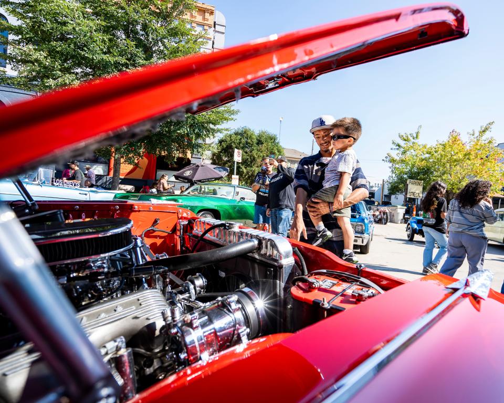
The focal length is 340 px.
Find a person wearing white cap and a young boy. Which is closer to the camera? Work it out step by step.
Person wearing white cap: at (314, 184), depth ≈ 217.1 cm
Young boy: at (339, 183), depth ≈ 190.5 cm
Comparison: 190.5 < 217.1
Closer: young boy
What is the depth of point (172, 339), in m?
0.975
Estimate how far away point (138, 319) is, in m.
1.007
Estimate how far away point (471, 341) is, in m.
0.936
